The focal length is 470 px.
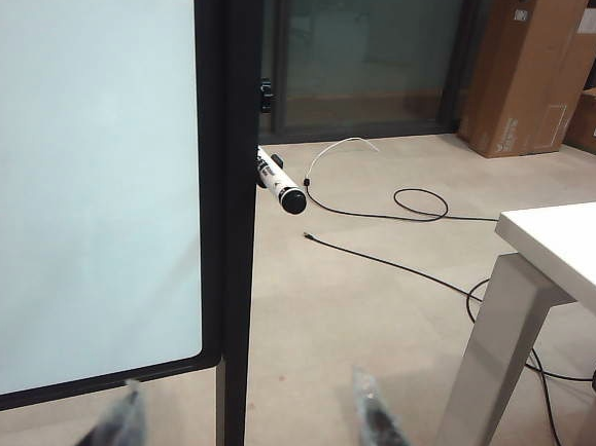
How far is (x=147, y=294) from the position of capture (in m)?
0.342

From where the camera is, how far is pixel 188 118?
286mm

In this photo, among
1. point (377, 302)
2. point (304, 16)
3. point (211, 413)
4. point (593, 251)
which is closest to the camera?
point (593, 251)

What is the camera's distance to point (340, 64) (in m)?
2.438

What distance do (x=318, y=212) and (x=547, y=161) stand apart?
157.2 cm

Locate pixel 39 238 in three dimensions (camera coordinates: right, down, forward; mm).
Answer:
(-160, 10, 291)

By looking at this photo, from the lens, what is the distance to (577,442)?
3.717ft

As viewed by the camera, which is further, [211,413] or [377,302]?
[377,302]

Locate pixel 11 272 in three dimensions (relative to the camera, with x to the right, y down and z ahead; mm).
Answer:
(-180, 31, 295)

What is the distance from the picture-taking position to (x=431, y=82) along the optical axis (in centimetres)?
270.4

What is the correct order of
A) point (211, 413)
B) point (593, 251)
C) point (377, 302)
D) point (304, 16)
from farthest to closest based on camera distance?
point (304, 16)
point (377, 302)
point (211, 413)
point (593, 251)

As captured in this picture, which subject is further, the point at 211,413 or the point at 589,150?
the point at 589,150

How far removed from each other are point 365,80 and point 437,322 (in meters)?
1.540

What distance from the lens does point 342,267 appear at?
64.70 inches

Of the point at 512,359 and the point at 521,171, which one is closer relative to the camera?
the point at 512,359

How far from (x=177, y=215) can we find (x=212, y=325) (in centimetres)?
10.7

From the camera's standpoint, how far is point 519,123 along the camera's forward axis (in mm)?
2593

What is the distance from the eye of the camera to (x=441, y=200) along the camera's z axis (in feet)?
7.119

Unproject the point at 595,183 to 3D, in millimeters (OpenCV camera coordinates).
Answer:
(1580, -211, 2513)

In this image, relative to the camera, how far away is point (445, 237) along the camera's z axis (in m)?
1.895

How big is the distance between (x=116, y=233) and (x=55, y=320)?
0.079 meters

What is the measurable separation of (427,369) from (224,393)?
0.993m

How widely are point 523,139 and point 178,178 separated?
108.56 inches
